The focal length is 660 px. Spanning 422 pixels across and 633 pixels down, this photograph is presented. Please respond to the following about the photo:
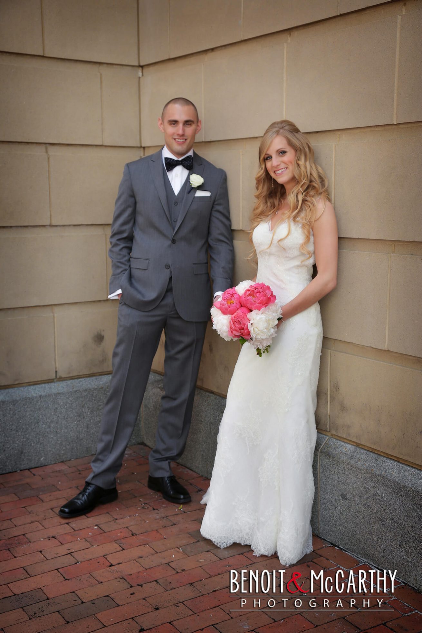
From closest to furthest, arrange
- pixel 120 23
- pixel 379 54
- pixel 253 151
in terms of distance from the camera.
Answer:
pixel 379 54 → pixel 253 151 → pixel 120 23

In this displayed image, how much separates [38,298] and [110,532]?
1.85 metres

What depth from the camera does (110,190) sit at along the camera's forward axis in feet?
16.9

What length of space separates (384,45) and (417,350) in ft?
4.95

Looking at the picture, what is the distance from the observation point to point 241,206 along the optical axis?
4324 mm

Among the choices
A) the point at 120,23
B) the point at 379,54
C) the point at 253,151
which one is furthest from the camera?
the point at 120,23

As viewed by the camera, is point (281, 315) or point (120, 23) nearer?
point (281, 315)

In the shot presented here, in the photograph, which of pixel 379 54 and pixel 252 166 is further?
pixel 252 166

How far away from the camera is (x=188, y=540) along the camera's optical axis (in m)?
3.88

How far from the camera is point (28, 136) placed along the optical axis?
4727mm

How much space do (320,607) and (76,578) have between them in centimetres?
127

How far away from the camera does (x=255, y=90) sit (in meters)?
4.10

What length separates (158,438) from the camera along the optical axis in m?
4.61

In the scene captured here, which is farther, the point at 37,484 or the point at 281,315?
the point at 37,484

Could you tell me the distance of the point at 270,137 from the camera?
3.61m

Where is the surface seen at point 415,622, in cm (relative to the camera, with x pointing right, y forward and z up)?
(95, 305, -142)

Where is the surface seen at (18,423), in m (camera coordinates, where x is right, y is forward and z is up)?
(-1.42, 4.88, -0.80)

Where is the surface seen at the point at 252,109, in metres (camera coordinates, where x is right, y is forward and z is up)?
(0.26, 4.14, 1.31)

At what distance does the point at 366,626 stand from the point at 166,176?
9.30ft

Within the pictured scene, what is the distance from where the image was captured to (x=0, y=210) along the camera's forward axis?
4.69 metres

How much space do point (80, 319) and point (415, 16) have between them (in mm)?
3204

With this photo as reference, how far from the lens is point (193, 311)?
432 centimetres

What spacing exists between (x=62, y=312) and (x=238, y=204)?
65.2 inches
